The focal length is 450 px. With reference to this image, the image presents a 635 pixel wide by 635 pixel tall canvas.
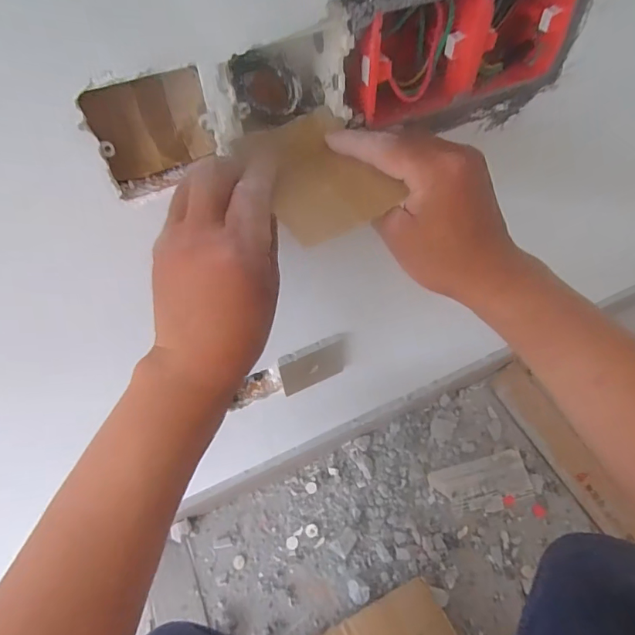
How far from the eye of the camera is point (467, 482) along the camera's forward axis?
2.491 ft

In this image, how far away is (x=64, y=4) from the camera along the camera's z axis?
0.67 meters

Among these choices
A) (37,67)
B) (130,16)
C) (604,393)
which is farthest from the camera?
(130,16)

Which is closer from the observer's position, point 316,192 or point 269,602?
point 316,192

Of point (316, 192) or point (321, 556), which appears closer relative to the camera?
point (316, 192)

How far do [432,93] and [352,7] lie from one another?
0.10 metres

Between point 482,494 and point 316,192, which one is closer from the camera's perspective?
point 316,192

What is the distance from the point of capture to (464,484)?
0.76m

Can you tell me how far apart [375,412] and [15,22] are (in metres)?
0.80

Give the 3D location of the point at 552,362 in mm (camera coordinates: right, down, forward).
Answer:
(140, 27, 265)

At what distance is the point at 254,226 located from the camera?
0.24 meters

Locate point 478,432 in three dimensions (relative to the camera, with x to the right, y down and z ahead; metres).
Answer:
(0.293, 0.210, 0.810)

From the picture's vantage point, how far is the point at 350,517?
2.437 feet

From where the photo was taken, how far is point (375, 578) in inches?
27.42

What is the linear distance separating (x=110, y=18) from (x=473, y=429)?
936mm

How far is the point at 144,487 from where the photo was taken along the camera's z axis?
0.23 meters

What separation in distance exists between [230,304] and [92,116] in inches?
5.30

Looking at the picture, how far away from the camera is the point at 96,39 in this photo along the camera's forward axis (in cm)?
72.5

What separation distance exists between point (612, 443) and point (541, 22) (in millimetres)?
304

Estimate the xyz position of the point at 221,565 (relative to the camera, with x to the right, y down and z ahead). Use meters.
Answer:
(-0.154, 0.395, 0.712)

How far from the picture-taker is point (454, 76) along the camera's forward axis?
1.074 ft

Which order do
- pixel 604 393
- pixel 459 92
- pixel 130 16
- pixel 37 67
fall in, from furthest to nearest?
pixel 130 16 > pixel 37 67 > pixel 459 92 > pixel 604 393

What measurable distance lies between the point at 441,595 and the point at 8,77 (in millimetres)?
992
